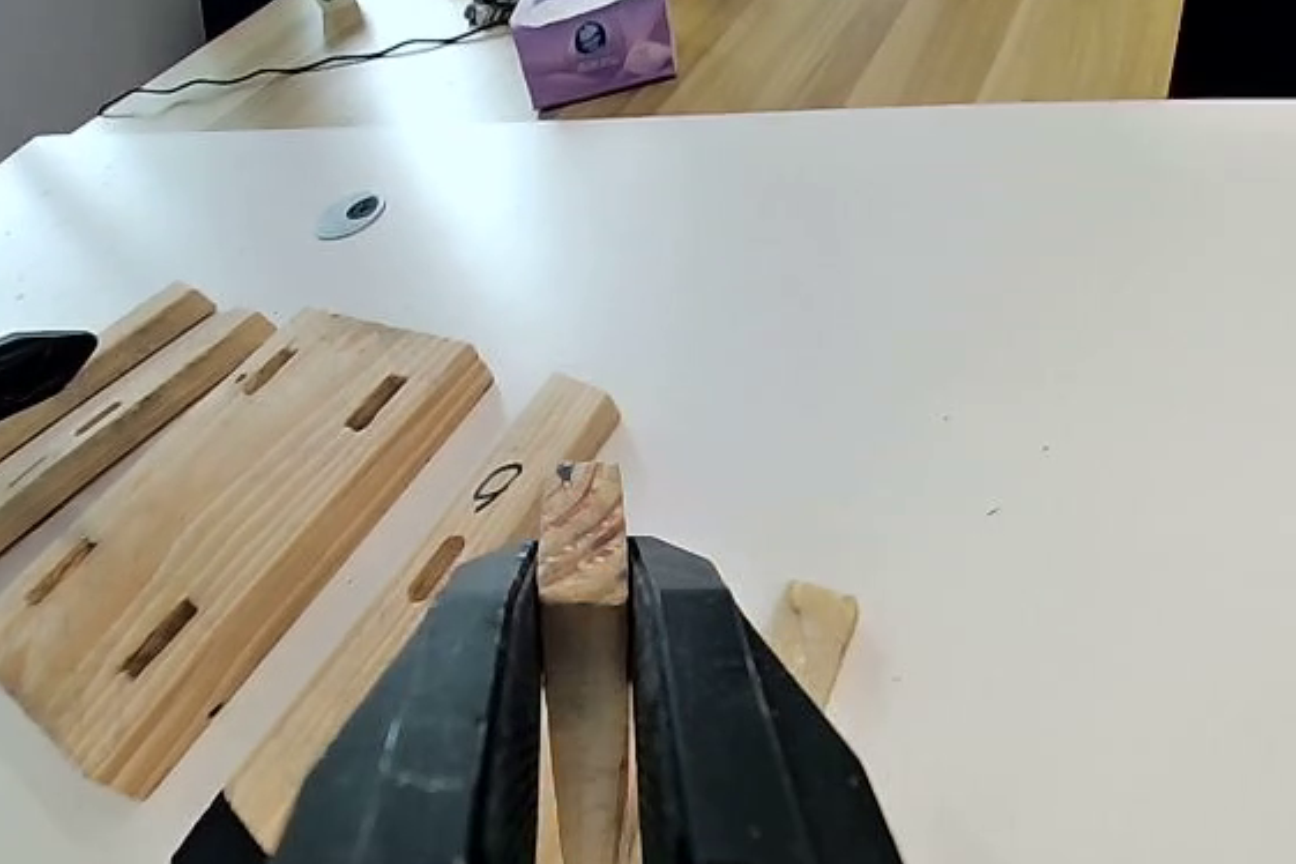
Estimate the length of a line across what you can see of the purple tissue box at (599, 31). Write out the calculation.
Real size: about 11.6 cm
Edges: (519, 52), (669, 14)
Size in the image = sqrt((669 - 519)^2 + (52 - 14)^2) = 155 px
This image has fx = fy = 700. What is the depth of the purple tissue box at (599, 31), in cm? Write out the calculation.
Distance = focal length * real size / size in the image = 700 * 11.6 / 155 = 52.4 cm
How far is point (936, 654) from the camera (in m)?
0.219
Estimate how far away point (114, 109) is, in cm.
98.5
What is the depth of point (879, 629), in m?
0.229
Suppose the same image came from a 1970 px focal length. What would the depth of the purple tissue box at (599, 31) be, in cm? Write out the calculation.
Distance = focal length * real size / size in the image = 1970 * 11.6 / 155 = 147.4 cm
